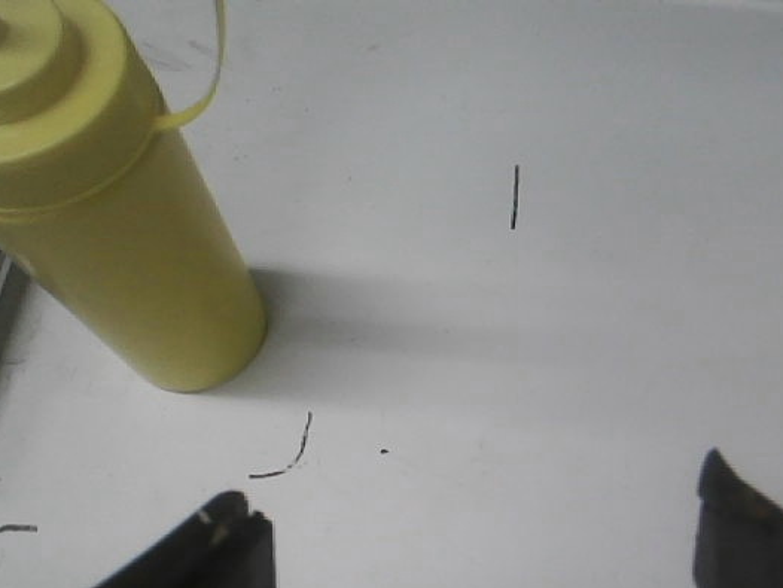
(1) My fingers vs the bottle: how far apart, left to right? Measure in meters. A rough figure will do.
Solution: Roughly 0.10 m left for the bottle.
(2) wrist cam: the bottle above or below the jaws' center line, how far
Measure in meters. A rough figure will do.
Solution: Moving 0.03 m up aligns it.
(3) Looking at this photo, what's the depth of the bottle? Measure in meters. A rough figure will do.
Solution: Somewhere near 0.20 m.
